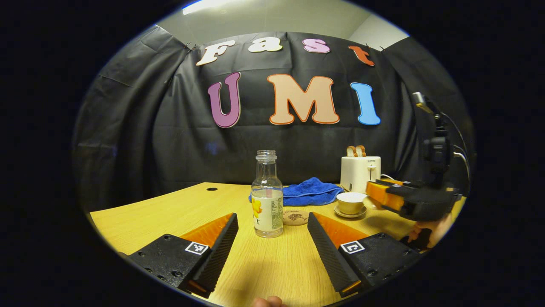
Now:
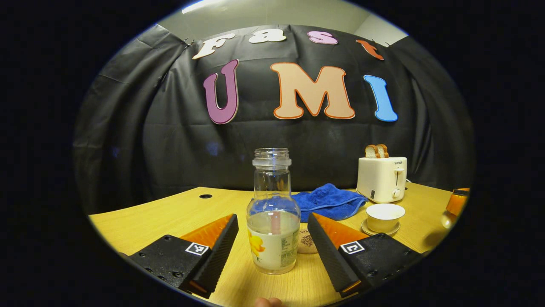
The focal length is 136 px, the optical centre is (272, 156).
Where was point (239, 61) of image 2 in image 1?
[240, 73]
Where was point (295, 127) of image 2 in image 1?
[287, 131]
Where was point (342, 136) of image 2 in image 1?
[327, 138]
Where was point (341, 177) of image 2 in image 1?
[329, 173]
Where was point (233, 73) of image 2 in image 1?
[236, 84]
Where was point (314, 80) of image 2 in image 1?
[304, 90]
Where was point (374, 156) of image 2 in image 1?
[353, 155]
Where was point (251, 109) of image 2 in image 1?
[251, 116]
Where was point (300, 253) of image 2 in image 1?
[286, 225]
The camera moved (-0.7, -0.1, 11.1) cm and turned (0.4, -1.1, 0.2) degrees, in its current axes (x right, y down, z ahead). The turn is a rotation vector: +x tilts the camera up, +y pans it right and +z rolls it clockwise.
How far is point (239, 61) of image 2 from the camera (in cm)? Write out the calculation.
In image 1: (240, 73)
Lens distortion: too large to triangulate
Depth by eye ≈ 50.2 cm
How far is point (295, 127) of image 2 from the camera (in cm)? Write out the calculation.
In image 1: (287, 131)
Lens distortion: small
Without the rotation = (287, 131) rotated by (-0.4, 1.1, -0.2) degrees = (290, 132)
Parallax in x = 290 − 295 = -5 px, too small to triangulate
Depth by eye ≈ 50.5 cm
